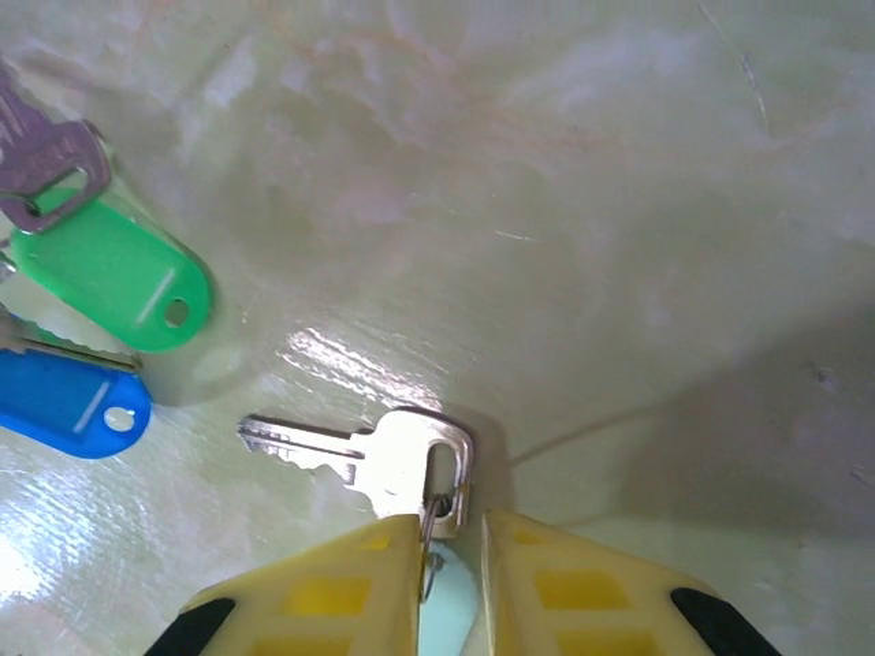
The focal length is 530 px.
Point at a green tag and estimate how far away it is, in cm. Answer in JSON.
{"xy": [107, 265], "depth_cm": 11.1}
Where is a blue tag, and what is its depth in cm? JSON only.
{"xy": [56, 402], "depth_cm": 11.1}
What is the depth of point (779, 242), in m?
0.078
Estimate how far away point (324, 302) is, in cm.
10.5
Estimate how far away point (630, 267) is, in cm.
8.6
